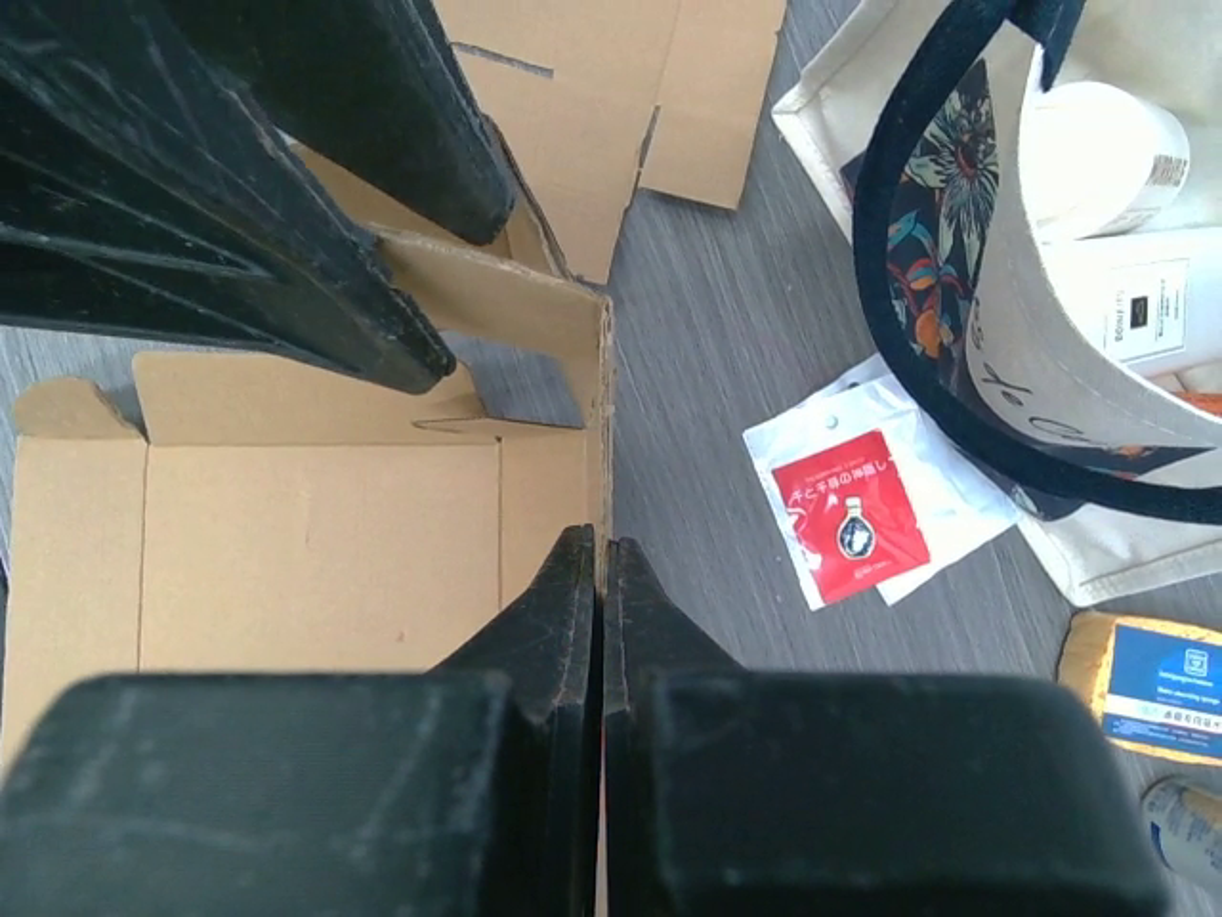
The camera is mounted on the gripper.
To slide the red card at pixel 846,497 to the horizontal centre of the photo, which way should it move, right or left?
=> left
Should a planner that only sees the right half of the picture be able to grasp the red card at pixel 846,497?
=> yes
